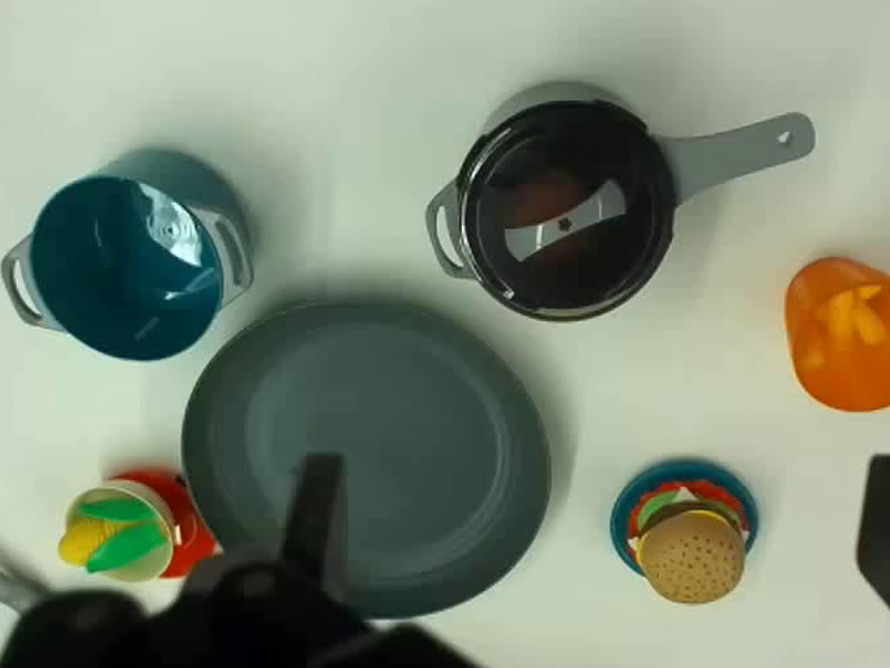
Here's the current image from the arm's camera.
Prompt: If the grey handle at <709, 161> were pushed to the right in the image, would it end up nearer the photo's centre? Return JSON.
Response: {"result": "no"}

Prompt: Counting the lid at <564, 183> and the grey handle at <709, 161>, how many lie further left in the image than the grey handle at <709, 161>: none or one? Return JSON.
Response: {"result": "one"}

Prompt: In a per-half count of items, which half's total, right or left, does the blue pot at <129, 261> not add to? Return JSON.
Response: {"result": "right"}

